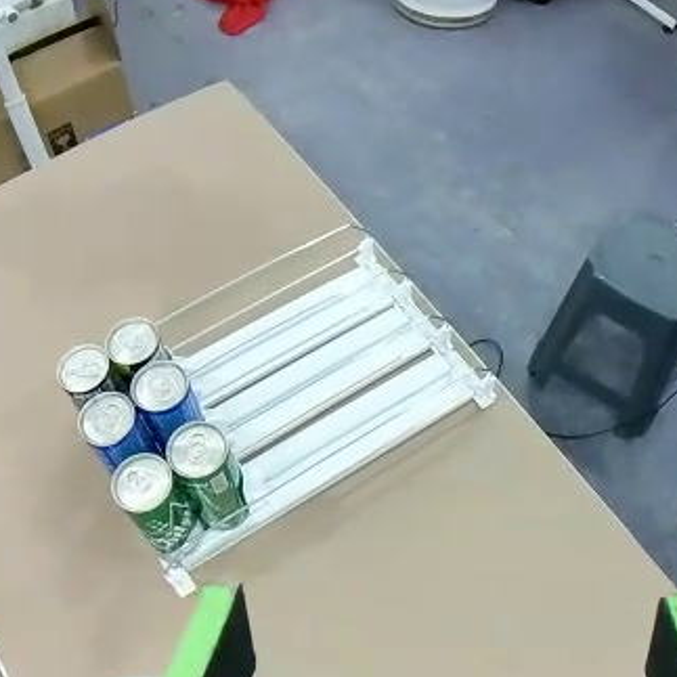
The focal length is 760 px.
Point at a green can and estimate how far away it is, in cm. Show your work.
Pixel: (200, 457)
Edge pixels: (183, 487), (235, 463)
Size in the image = sqrt((235 - 183)^2 + (487 - 463)^2) = 57 px
Real size ≈ 4.8 cm
Distance = focal length * real size / size in the image = 760 * 4.8 / 57 = 64.0 cm
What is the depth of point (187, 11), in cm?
254.3
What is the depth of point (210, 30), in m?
2.477
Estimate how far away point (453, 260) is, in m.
2.017
